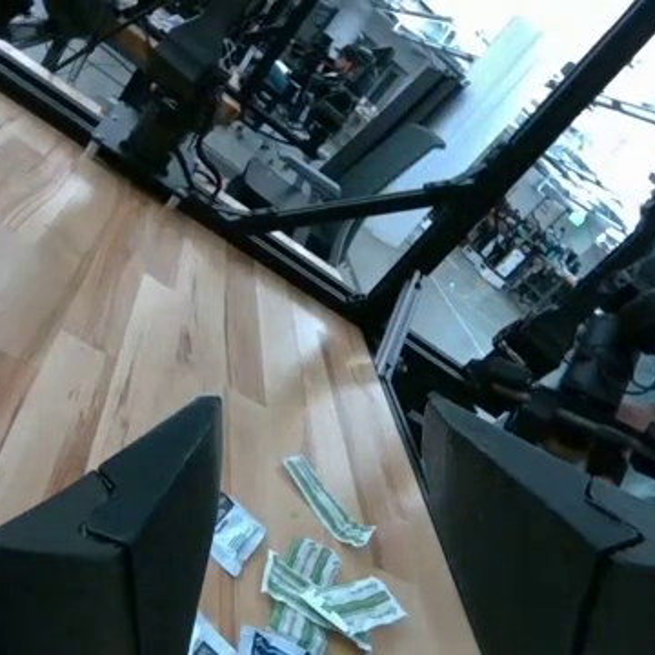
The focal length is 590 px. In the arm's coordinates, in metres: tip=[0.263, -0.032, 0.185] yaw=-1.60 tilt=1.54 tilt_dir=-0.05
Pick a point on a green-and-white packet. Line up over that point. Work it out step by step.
Green-and-white packet: pixel (352, 534)
Where the gripper would land: below the image
Gap right in the image ≈ 0.184 m
Gap up in the image ≈ 0.257 m
Image right, in the arm's axes = (cos(yaw), sin(yaw)) = (cos(-1.60), sin(-1.60)) = (-0.029, -1.000)
Image up, in the arm's axes = (-sin(yaw), cos(yaw)) = (1.000, -0.029)
Move = gap right × image right + gap up × image up = 0.184 × (-0.029, -1.000) + 0.257 × (1.000, -0.029) = (0.252, -0.191) m
Target = tip + move = (0.263, -0.032) + (0.252, -0.191) = (0.515, -0.223) m
Distance to move = √(0.252² + (-0.191)²) = 0.316 m
Lined up before the move (within 0.02 m)? 0.316 ≥ 0.02, so no
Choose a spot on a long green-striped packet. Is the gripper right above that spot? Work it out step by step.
Long green-striped packet: pixel (312, 557)
Where the gripper would land: below the image
Gap right in the image ≈ 0.144 m
Gap up in the image ≈ 0.208 m
Image right, in the arm's axes = (cos(yaw), sin(yaw)) = (cos(-1.60), sin(-1.60)) = (-0.029, -1.000)
Image up, in the arm's axes = (-sin(yaw), cos(yaw)) = (1.000, -0.029)
Move = gap right × image right + gap up × image up = 0.144 × (-0.029, -1.000) + 0.208 × (1.000, -0.029) = (0.204, -0.150) m
Target = tip + move = (0.263, -0.032) + (0.204, -0.150) = (0.467, -0.182) m
Distance to move = √(0.204² + (-0.150)²) = 0.253 m
Lined up (within 0.02 m)? 0.253 ≥ 0.02, so no
